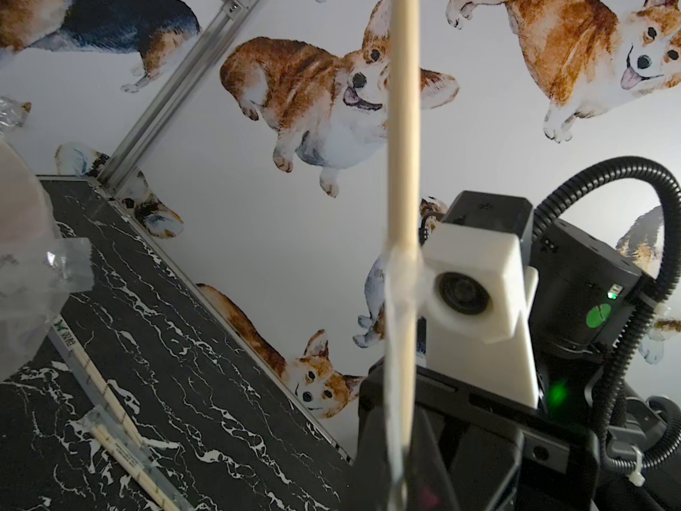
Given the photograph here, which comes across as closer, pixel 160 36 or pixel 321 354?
pixel 160 36

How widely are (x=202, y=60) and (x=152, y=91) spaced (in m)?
0.10

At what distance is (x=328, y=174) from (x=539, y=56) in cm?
41.5

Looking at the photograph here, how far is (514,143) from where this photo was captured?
57.8cm

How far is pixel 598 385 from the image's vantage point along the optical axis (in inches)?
6.91

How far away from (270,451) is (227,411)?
0.276 feet

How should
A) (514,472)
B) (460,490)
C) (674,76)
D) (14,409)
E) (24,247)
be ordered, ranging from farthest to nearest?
(674,76)
(14,409)
(24,247)
(514,472)
(460,490)

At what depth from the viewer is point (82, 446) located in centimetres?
43.2

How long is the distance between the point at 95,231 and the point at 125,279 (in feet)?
0.30

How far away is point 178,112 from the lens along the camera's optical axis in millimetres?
740

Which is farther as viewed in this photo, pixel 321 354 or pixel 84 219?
pixel 321 354

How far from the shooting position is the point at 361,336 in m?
0.71

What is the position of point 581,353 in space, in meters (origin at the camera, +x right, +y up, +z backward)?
(0.126, -0.048, -0.176)

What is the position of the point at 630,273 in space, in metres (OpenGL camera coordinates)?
(0.145, -0.009, -0.162)

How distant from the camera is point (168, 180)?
76.9 cm

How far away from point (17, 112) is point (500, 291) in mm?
703

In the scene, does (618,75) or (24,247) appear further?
(618,75)

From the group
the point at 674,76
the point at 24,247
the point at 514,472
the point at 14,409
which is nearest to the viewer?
the point at 514,472

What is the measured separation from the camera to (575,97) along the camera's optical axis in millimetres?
538

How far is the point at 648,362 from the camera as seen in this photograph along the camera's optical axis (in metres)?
0.56

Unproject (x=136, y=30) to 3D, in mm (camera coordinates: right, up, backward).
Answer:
(-302, 321, -581)

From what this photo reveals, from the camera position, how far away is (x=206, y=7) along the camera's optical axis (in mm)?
624

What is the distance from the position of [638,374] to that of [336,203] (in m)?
0.60
